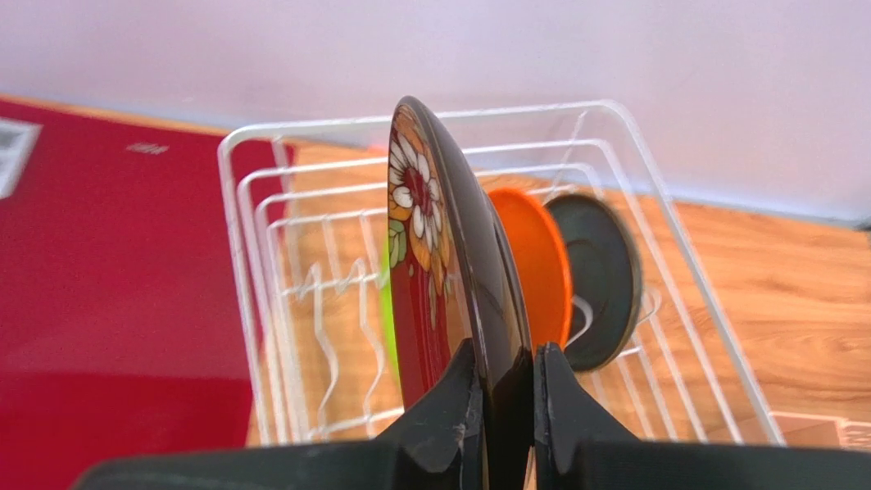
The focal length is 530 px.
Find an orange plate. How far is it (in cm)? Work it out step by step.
Location: (537, 244)
Edge pixels: (517, 189), (563, 347)
Size in pixels = sqrt((563 - 517)**2 + (347 - 189)**2) = 165 px
Physical size ~ 10.9 cm
Distance = focal length * physical size / size in pixels = 530 * 10.9 / 165 = 35.0 cm
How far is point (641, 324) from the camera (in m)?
0.50
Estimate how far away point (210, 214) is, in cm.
43.3
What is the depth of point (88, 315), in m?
0.38
